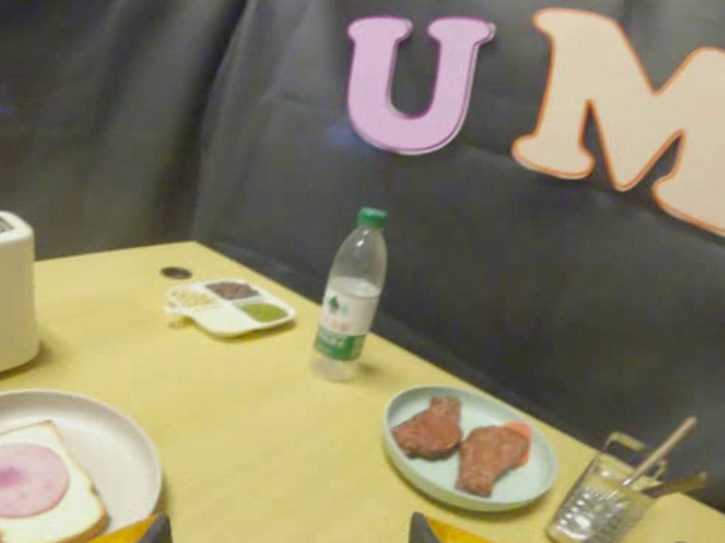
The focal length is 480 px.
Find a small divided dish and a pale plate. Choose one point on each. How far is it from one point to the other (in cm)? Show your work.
Small divided dish: at (232, 308), depth ≈ 67.0 cm
Pale plate: at (109, 443), depth ≈ 37.8 cm
Offset across the image ≈ 16.5 cm
Depth offset = 67.0 - 37.8 = 29.2 cm
Straight-line distance = sqrt(offset across the image^2 + depth offset^2) = sqrt(16.5^2 + 29.2^2) = 33.5 cm
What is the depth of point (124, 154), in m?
0.92
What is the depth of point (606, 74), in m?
0.46
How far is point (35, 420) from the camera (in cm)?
37.3
